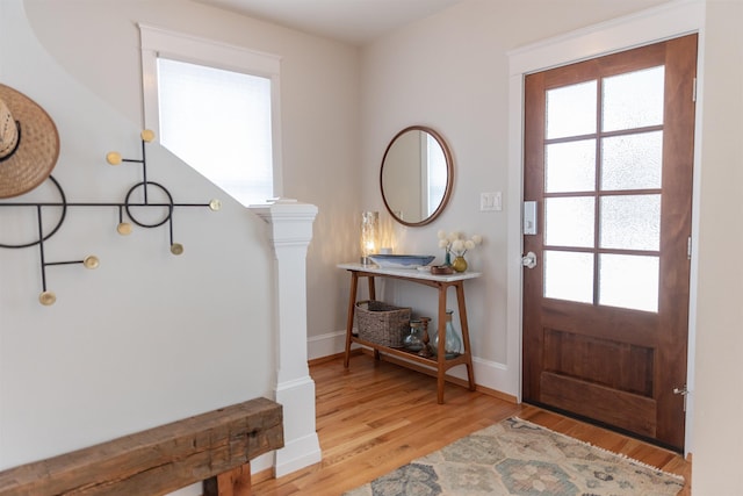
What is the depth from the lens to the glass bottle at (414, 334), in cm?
326.4
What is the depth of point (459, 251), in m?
3.076
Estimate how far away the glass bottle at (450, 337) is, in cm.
302.9
